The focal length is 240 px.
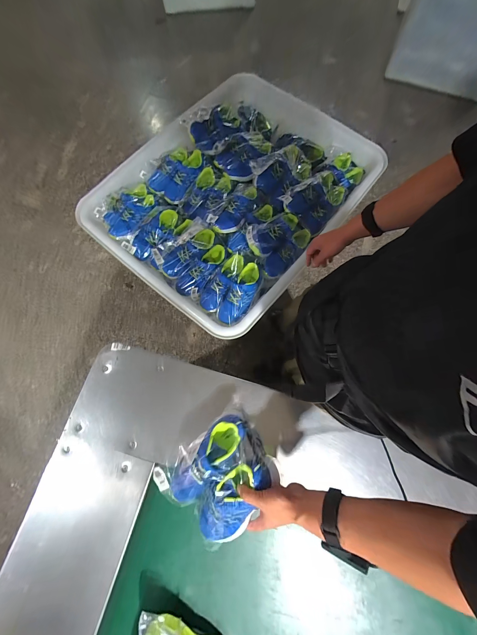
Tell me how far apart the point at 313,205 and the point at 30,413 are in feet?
5.459

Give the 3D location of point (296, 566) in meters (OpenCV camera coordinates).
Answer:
(0.132, 0.570, 0.556)

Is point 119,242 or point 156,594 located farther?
point 119,242

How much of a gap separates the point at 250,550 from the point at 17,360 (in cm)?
149.0

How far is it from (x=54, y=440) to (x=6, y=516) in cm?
35.3

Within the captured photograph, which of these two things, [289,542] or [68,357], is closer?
[289,542]

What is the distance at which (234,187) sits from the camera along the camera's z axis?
0.898m

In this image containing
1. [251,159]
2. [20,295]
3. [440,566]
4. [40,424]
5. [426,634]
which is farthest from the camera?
[20,295]

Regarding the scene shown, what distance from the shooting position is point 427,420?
9.49 inches

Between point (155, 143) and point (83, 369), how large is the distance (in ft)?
3.814

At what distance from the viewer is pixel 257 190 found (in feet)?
2.900

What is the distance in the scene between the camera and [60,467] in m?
0.605

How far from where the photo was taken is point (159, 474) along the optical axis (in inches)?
21.53

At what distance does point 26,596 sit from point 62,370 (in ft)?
3.219

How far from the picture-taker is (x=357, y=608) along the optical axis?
1.766 ft

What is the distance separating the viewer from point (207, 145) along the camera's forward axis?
0.930 meters

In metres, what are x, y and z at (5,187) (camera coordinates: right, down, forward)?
(-1.413, -0.786, 1.474)

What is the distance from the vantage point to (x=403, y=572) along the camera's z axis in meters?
0.307

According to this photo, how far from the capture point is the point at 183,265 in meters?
0.780

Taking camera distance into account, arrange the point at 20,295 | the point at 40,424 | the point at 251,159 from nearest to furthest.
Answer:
the point at 251,159 → the point at 40,424 → the point at 20,295

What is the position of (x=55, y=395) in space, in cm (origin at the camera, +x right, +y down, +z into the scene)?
(-97.6, 41.3, 129.8)

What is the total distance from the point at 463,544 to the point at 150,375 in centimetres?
60.4

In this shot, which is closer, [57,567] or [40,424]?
[57,567]
